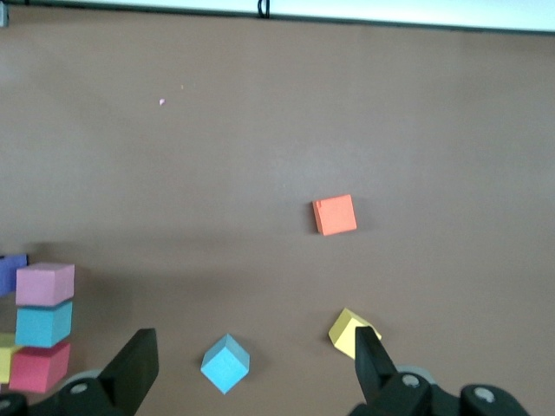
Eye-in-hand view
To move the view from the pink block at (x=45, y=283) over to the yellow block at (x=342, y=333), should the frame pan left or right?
right
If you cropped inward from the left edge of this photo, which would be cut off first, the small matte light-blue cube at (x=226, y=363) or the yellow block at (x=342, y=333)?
the small matte light-blue cube
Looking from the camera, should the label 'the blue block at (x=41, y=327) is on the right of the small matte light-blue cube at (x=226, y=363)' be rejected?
yes
